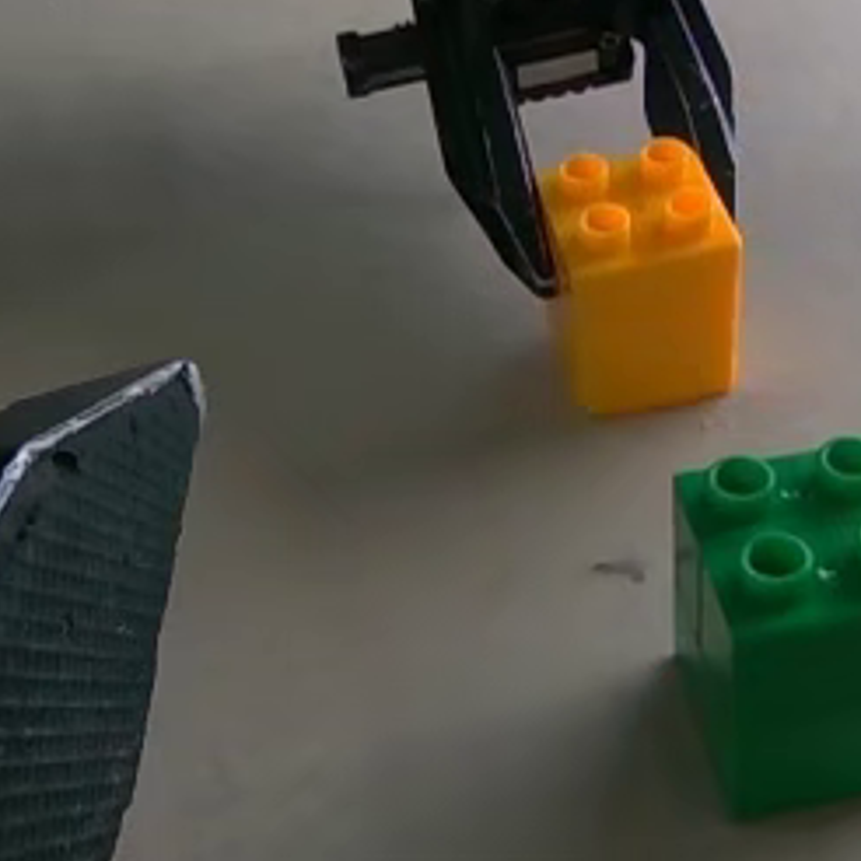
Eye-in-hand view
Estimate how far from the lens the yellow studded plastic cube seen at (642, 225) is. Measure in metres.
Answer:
0.253 m.
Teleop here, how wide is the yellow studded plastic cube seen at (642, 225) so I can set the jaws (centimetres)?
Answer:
3.2 cm.
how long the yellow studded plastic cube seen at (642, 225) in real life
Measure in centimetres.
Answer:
4.8 cm.
